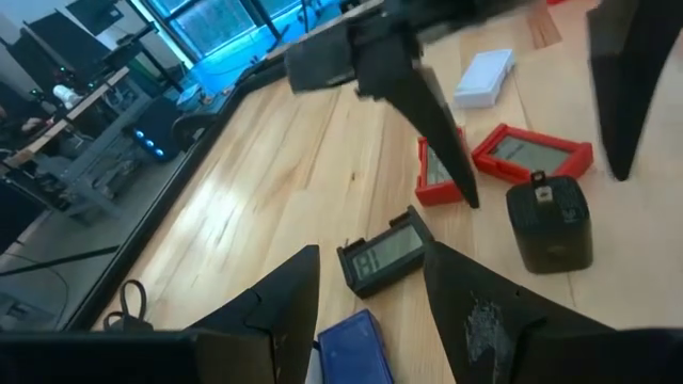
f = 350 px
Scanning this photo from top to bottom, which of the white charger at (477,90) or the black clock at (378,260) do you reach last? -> the black clock
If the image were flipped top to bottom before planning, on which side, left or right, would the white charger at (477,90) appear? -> right
